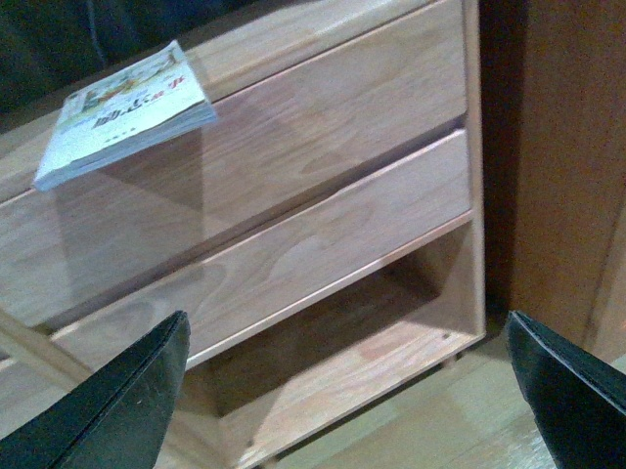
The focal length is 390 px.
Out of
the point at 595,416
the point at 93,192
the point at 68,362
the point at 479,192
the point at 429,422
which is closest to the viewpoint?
the point at 595,416

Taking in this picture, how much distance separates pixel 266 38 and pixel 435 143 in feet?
0.758

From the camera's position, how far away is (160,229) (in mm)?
399

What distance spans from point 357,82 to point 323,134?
0.061m

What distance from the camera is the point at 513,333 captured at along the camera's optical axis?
99 mm

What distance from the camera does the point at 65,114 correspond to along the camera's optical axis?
375 millimetres

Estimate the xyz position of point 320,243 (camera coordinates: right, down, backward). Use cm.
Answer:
(0.9, 0.6, -49.5)

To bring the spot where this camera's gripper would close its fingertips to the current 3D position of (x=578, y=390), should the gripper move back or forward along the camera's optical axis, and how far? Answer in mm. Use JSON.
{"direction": "back", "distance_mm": 24}

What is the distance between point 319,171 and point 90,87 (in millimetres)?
264

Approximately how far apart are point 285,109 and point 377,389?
2.000 feet

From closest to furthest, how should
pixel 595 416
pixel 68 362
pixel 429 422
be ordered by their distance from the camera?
pixel 595 416
pixel 68 362
pixel 429 422

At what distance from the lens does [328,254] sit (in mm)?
511

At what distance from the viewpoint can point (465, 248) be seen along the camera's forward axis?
65.4 centimetres

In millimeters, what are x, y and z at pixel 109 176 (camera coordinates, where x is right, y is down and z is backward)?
(-186, -57, -352)

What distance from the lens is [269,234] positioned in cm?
45.7

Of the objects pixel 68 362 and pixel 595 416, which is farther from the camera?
pixel 68 362

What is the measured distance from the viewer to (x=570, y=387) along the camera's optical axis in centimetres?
7.8

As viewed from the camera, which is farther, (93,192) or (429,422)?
(429,422)

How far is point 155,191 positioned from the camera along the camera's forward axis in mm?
375

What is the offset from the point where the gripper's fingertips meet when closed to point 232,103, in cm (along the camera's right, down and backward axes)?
(-8.2, -14.7, -25.4)

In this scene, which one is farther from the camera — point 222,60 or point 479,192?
point 479,192

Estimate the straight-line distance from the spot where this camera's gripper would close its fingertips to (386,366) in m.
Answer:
0.760

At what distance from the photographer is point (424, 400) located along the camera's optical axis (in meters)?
0.805

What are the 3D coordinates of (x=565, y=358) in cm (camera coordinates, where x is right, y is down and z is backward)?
(5.2, 2.5, -8.0)

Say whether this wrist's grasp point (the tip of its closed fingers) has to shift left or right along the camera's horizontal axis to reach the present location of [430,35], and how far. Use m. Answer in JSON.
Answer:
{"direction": "right", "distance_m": 0.110}

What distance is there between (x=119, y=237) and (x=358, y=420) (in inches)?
25.18

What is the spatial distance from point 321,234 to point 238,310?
5.80 inches
